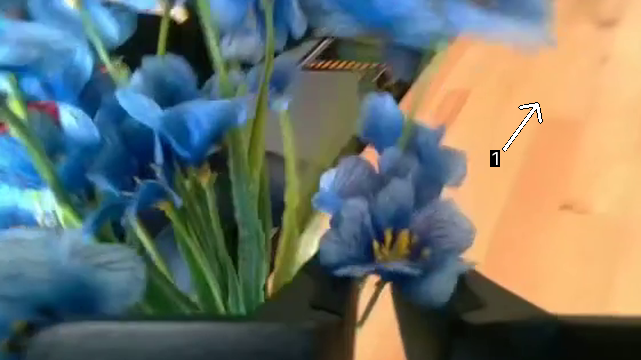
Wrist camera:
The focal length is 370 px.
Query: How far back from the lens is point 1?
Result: 44.4 cm
